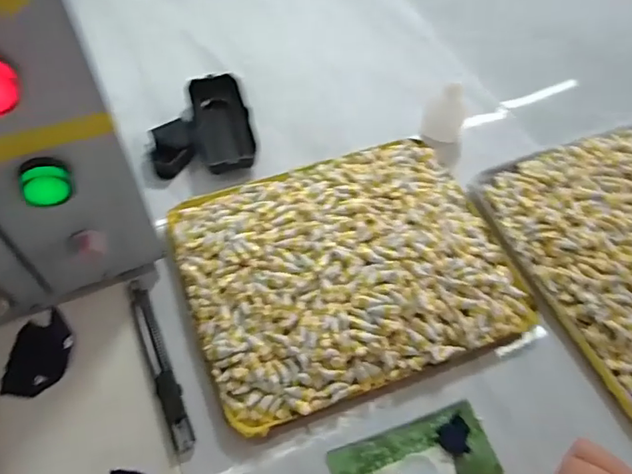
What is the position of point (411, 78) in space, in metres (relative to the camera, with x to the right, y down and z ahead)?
(0.100, -0.166, 0.554)

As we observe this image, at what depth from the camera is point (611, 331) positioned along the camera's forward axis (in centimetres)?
38.7

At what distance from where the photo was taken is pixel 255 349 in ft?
1.20

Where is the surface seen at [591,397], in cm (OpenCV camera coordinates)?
(19.5, 11.4, 38.1)

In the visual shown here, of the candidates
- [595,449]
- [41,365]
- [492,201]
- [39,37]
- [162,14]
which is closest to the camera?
[39,37]

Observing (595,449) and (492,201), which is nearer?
(595,449)

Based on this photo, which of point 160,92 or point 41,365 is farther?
point 160,92

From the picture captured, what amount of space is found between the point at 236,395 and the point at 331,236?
0.14 metres

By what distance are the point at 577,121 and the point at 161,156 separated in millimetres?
424

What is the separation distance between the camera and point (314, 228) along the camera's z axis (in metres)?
0.41

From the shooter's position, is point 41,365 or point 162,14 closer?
point 41,365

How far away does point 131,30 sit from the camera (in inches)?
22.09

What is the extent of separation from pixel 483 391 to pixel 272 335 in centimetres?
15.5

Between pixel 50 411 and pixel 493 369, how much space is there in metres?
0.31

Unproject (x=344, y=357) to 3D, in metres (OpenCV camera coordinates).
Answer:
(0.020, 0.083, 0.365)

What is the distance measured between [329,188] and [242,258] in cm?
9.7

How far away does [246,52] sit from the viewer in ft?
1.86

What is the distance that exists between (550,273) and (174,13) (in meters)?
0.47

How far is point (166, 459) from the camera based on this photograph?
347 millimetres

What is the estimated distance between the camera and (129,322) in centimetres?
39.4

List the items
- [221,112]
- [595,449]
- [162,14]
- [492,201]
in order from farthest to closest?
1. [162,14]
2. [221,112]
3. [492,201]
4. [595,449]

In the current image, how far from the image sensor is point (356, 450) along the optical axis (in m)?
0.35

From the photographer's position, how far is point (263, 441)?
1.150ft
